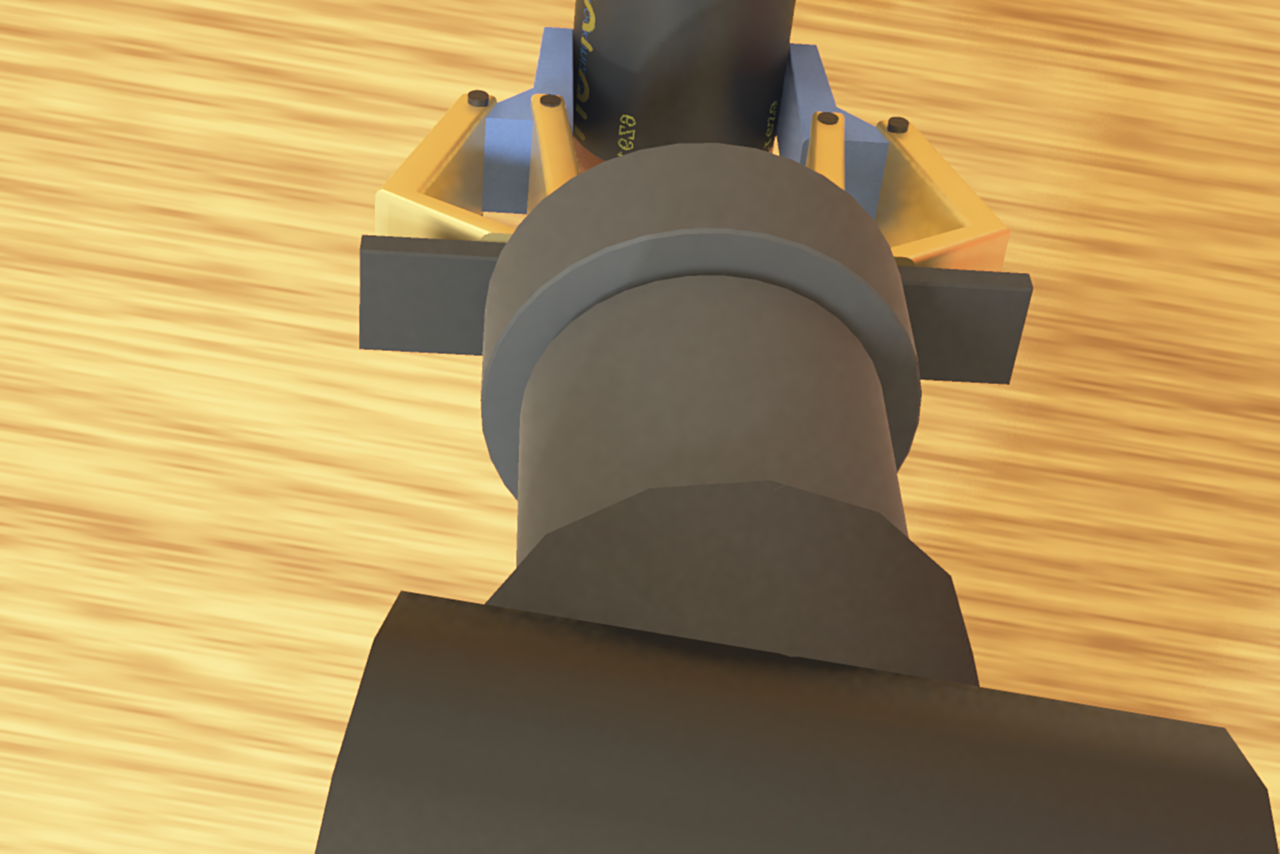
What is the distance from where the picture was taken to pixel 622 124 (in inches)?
18.51

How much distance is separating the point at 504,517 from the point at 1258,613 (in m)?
0.232

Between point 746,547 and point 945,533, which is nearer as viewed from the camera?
point 746,547

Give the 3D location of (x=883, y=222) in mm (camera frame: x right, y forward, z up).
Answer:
(52, 460, 44)

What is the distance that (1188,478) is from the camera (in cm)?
65.6

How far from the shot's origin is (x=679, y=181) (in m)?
0.380

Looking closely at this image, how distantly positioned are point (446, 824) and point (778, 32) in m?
0.259

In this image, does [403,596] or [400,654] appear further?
[403,596]

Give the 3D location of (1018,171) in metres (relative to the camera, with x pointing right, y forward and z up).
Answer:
(0.116, 0.660, 0.079)

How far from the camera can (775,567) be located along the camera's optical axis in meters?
0.303

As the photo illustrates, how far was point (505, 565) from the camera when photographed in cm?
65.6

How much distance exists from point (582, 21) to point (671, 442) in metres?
0.160

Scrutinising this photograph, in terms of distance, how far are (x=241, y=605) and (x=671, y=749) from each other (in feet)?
1.364

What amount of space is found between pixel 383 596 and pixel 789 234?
12.35 inches

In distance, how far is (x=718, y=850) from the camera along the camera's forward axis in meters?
0.248

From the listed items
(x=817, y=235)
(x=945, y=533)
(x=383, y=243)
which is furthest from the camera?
(x=945, y=533)

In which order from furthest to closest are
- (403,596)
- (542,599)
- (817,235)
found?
(817,235) → (542,599) → (403,596)

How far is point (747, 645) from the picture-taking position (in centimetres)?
29.2

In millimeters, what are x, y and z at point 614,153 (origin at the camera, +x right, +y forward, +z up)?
(-6, 476, 61)

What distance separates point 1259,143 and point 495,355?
359 millimetres

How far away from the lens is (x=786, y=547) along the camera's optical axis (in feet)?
1.008

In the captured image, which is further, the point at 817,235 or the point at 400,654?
the point at 817,235

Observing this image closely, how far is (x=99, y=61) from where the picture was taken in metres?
0.662
